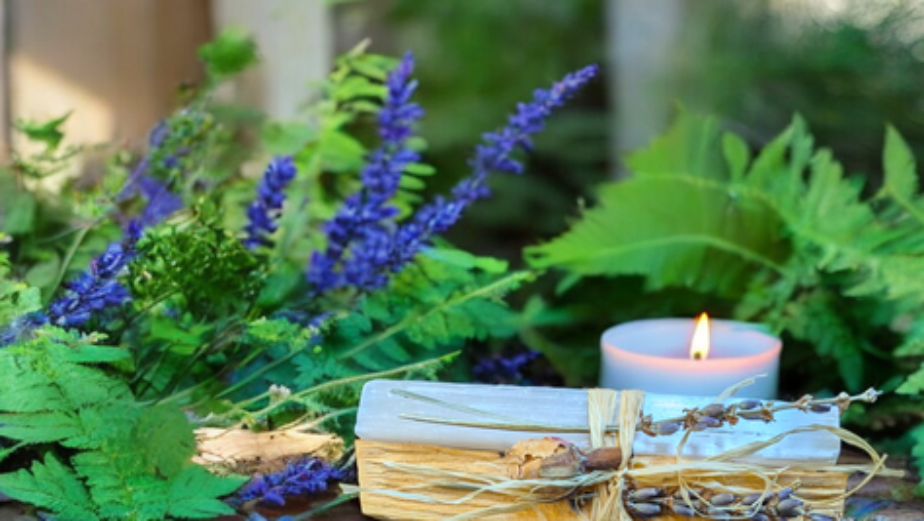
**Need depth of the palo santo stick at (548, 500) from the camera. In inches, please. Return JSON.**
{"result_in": 15.6}

